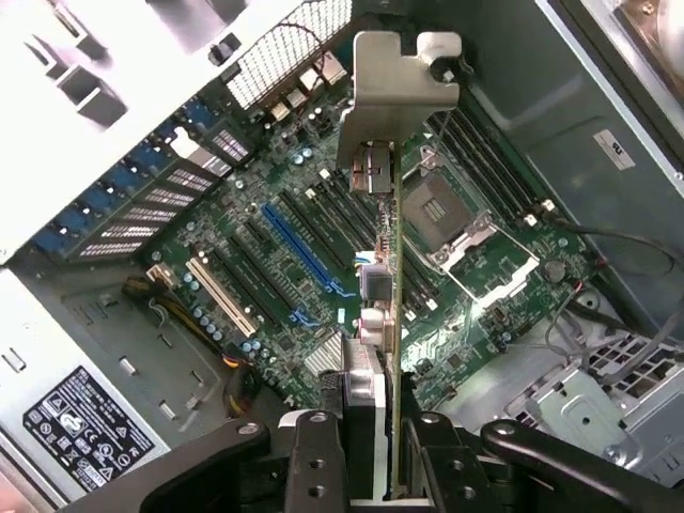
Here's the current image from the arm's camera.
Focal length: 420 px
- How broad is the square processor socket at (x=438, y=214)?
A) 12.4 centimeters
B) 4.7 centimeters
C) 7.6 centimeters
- B)
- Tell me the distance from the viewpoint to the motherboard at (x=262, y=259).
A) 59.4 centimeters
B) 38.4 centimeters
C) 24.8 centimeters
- B)
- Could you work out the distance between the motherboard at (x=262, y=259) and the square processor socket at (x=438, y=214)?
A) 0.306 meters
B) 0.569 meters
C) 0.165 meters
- C)
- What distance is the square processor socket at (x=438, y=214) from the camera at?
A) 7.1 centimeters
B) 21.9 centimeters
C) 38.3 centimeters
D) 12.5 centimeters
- C)
